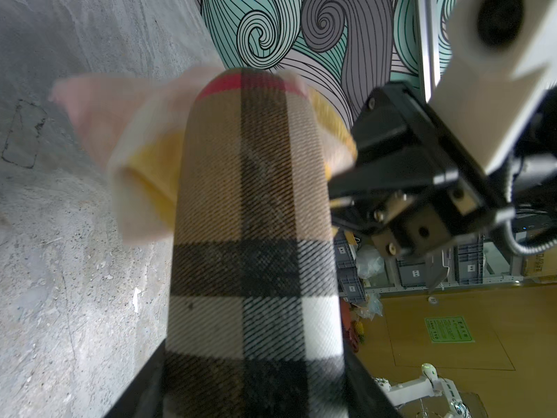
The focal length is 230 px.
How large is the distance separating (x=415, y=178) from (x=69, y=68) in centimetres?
30.9

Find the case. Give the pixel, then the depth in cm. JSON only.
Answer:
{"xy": [253, 217], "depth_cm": 8.5}

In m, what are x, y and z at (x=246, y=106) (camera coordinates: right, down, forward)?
(-0.013, -0.038, 0.094)

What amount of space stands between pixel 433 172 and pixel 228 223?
111 millimetres

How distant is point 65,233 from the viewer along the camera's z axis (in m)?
0.175

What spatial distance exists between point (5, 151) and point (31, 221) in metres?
0.052

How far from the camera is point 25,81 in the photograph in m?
0.174

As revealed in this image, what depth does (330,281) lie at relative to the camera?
0.087 metres

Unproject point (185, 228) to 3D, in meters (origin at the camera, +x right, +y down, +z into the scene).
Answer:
(-0.035, 0.007, 0.084)

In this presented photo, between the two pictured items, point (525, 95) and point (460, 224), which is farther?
point (460, 224)

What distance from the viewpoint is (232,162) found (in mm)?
87

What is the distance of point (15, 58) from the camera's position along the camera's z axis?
17.2 cm

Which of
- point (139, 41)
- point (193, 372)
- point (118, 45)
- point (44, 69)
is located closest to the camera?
point (193, 372)

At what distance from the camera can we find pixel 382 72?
571 millimetres

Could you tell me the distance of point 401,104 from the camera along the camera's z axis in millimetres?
151

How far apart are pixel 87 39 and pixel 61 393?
31.5 cm

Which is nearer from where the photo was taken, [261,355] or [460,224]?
[261,355]

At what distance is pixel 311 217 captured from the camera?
0.294ft
